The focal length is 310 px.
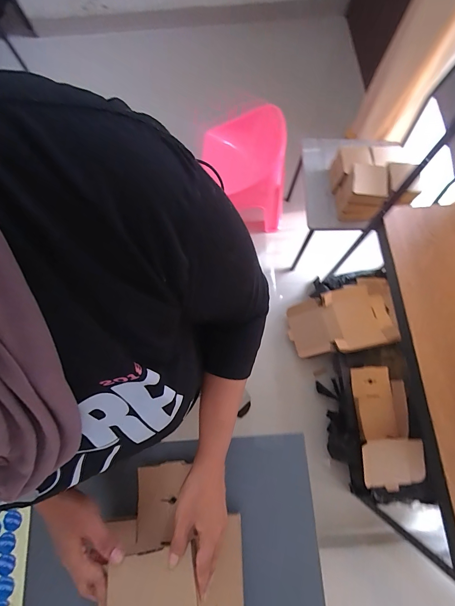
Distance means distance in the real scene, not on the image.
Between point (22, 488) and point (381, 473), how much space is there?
1.195 meters

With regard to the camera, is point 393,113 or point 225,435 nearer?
point 225,435

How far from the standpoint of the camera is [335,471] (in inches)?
50.42

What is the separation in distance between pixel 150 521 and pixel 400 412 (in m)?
1.036

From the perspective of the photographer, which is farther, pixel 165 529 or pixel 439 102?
pixel 439 102

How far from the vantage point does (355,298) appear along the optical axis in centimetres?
129.3

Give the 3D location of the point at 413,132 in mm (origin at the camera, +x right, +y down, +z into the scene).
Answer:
(643, -590, 1061)

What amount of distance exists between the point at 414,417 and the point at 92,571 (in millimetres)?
1146

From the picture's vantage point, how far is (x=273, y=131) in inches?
46.84

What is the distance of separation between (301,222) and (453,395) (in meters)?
0.971

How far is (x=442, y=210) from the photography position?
0.827 m

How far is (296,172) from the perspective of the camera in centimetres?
129.7

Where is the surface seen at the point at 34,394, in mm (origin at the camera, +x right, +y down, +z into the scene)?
(-116, 55, 186)

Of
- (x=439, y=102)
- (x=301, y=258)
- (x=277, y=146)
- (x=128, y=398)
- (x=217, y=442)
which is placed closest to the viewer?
(x=128, y=398)

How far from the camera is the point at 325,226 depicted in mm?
1159

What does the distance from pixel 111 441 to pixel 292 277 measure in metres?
1.295

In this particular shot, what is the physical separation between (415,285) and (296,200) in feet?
2.605

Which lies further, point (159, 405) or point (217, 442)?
point (217, 442)

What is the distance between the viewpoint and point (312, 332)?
1.289 metres

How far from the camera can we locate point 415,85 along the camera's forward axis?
1.150 meters

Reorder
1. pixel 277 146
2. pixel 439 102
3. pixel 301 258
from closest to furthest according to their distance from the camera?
pixel 439 102, pixel 277 146, pixel 301 258

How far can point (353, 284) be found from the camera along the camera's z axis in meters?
1.308

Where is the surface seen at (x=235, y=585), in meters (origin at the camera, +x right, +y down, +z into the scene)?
(0.011, 0.408, 0.444)
